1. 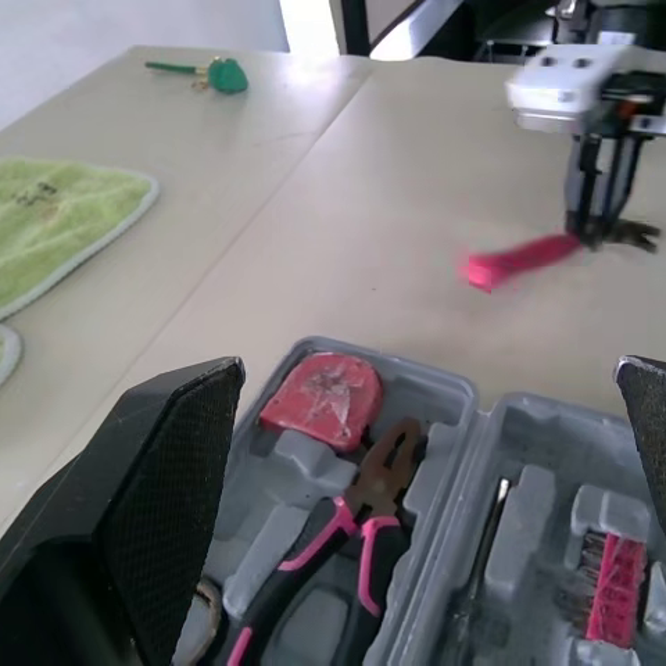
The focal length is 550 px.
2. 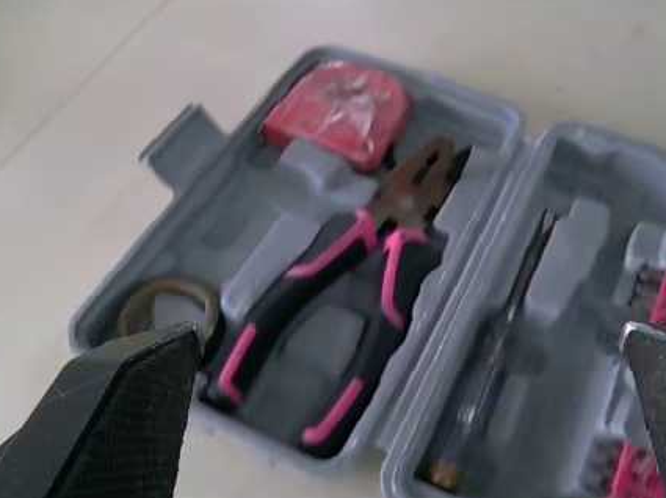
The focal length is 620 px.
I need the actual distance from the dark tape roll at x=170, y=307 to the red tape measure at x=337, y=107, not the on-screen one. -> 12.2 centimetres
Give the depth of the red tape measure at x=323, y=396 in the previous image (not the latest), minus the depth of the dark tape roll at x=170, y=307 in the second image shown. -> 6.3 centimetres
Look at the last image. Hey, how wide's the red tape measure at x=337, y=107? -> 5.8 centimetres
